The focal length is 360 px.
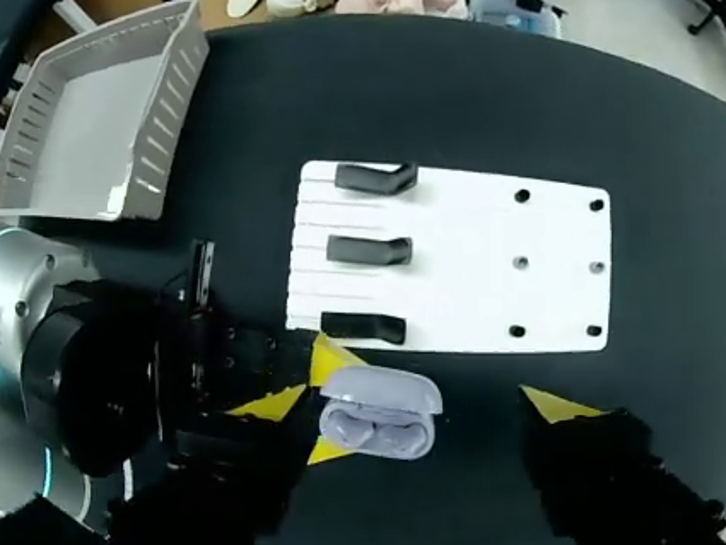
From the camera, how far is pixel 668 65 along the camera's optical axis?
1.01m

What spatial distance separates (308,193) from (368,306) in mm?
113

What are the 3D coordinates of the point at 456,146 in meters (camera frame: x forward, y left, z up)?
(0.314, -0.086, 0.119)

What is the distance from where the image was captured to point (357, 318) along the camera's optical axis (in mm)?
285

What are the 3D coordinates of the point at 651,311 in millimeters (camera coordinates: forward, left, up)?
(287, -298, -46)

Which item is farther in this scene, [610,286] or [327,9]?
[327,9]

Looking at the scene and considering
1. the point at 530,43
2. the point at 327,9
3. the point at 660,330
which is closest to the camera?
the point at 660,330

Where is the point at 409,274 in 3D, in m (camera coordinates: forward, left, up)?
(0.305, -0.039, -0.002)

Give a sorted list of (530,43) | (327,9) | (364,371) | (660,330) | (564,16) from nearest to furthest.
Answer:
(364,371)
(660,330)
(530,43)
(327,9)
(564,16)

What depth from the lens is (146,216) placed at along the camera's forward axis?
1.016 feet

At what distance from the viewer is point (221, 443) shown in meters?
0.07

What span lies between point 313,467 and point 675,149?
0.54 metres

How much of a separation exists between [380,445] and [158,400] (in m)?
0.11

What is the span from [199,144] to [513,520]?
51.7 cm

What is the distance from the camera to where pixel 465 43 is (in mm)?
320

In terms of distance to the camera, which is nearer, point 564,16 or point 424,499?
point 424,499

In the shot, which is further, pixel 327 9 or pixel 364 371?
pixel 327 9

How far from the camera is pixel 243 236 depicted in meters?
0.33

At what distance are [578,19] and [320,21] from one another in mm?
1456

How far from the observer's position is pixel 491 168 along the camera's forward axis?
12.21 inches

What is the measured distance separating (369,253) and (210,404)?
0.17 metres

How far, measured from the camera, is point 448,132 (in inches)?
12.43

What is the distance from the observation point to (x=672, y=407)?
0.28m
